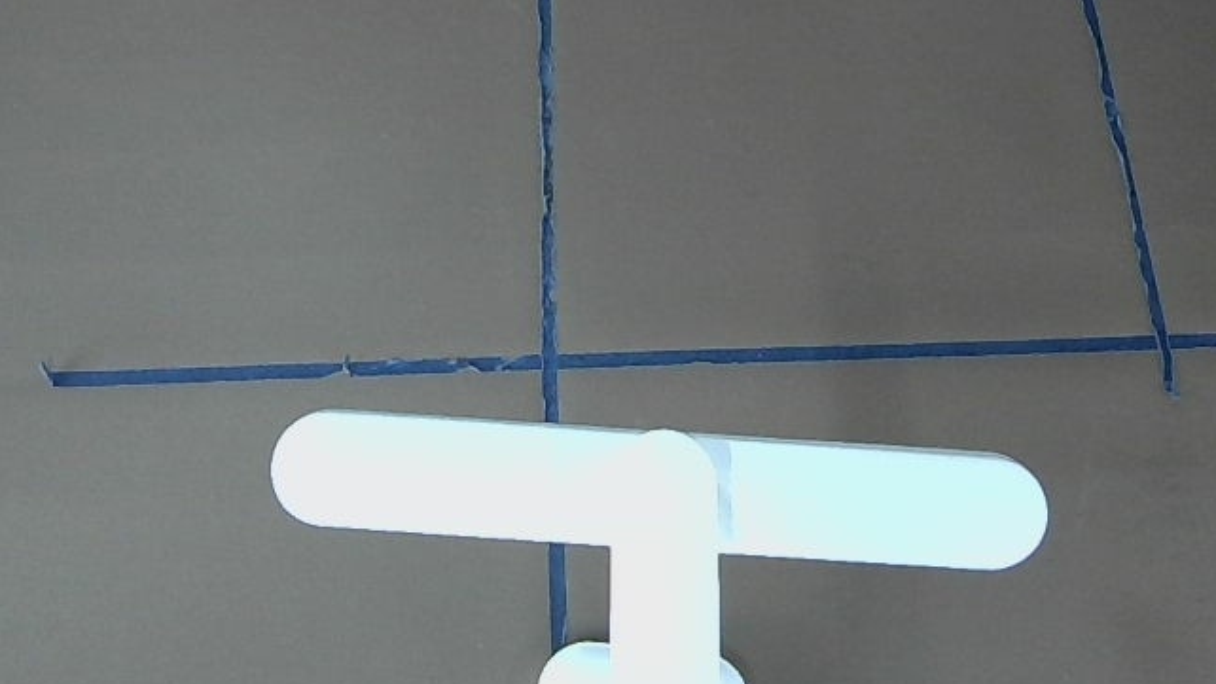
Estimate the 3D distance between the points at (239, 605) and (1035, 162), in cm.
59.2
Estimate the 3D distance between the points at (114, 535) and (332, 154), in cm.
27.6
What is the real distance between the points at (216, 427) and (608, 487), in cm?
42.8
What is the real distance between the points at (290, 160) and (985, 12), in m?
0.509
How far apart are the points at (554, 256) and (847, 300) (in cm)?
19.6
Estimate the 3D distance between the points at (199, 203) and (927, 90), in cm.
50.6
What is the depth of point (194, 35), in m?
0.922
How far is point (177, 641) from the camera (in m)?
0.756
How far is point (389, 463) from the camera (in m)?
0.465
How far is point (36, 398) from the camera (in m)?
0.812
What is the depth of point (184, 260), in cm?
85.2
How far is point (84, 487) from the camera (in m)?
0.789
